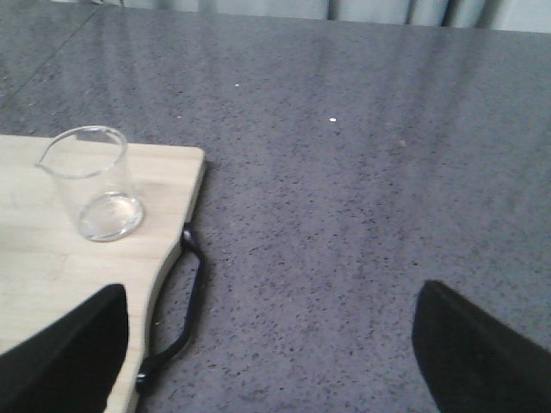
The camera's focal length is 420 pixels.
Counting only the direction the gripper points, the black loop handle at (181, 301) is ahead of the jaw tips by 131 millimeters.
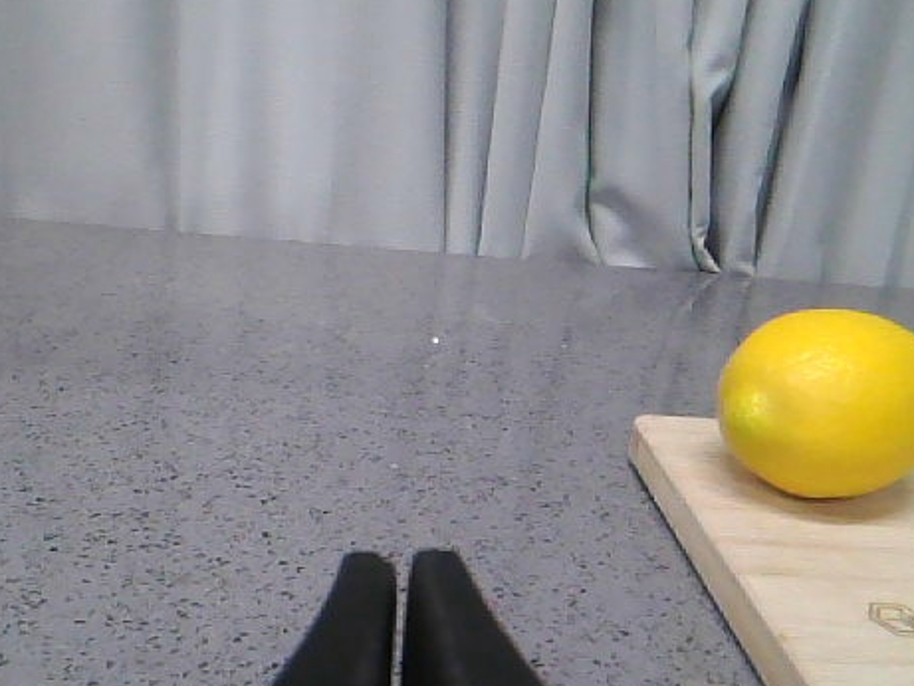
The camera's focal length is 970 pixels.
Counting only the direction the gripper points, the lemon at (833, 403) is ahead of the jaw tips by 187 millimeters.
